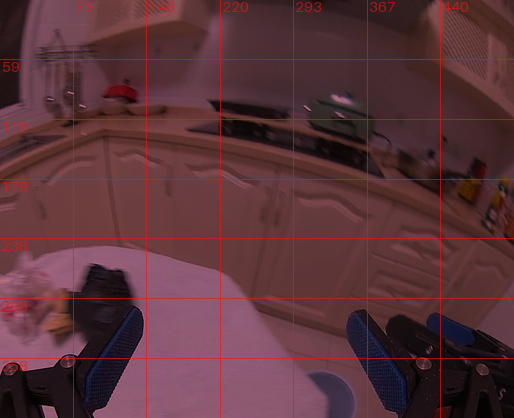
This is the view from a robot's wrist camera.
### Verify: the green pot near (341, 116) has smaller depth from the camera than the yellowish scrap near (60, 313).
no

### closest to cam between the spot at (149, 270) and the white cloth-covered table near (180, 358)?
the white cloth-covered table near (180, 358)

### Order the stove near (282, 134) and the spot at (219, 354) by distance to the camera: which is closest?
the spot at (219, 354)

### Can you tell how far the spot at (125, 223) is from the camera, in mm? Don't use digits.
one thousand thirty-seven millimetres

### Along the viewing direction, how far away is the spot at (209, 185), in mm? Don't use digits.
eight hundred thirty-five millimetres

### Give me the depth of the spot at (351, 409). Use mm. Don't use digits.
five hundred ninety-one millimetres

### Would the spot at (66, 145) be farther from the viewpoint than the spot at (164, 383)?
yes

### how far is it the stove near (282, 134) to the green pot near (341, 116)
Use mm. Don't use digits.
two hundred thirty-nine millimetres

